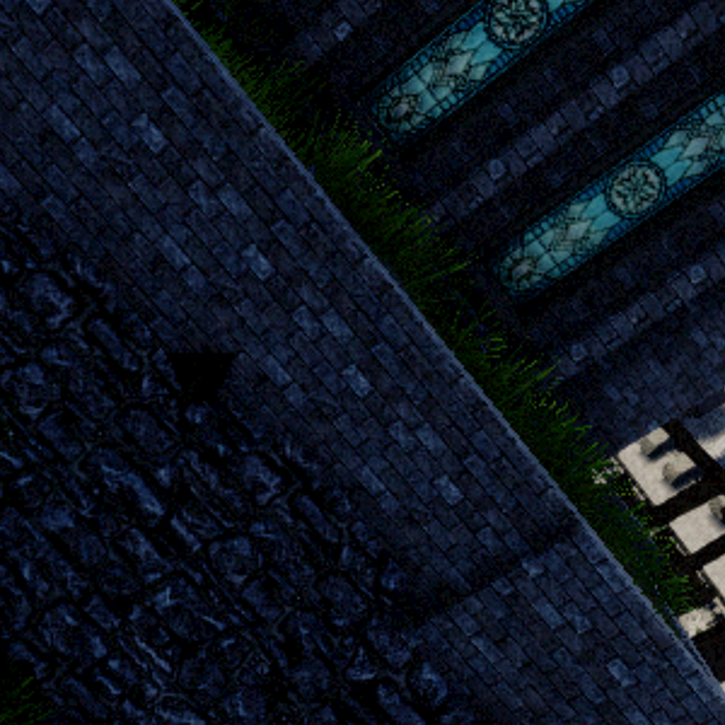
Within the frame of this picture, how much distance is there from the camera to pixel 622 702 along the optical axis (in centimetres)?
899

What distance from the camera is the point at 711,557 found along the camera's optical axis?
19928 millimetres

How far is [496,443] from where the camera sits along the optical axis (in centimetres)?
786

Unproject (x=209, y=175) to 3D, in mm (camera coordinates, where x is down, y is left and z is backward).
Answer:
(-1686, 1397, -6701)

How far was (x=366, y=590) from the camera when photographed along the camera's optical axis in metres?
8.22

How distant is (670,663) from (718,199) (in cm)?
628

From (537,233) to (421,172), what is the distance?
2.02 meters

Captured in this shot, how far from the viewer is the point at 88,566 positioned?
7.65 m

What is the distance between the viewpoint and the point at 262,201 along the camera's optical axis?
6822 mm

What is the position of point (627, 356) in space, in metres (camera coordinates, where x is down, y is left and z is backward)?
(-0.14, -3.98, -12.60)

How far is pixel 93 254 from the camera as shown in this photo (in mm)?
6900

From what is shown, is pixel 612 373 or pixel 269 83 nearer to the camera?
pixel 269 83

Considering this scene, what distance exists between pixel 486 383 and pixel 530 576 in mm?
2057

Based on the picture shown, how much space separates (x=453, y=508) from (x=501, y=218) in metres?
5.01

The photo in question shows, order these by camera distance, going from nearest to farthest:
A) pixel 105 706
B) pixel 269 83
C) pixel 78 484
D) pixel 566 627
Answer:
pixel 78 484, pixel 105 706, pixel 566 627, pixel 269 83

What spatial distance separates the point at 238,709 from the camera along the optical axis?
27.4 feet

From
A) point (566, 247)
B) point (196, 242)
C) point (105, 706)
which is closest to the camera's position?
point (196, 242)

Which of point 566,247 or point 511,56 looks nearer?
point 511,56

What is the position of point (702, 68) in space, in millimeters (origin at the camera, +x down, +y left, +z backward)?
(-3992, -4481, -10863)

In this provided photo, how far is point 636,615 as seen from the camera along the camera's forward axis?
856 centimetres

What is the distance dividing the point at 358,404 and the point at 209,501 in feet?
5.92

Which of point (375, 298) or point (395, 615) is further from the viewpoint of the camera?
point (395, 615)

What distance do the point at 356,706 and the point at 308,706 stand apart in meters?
0.51
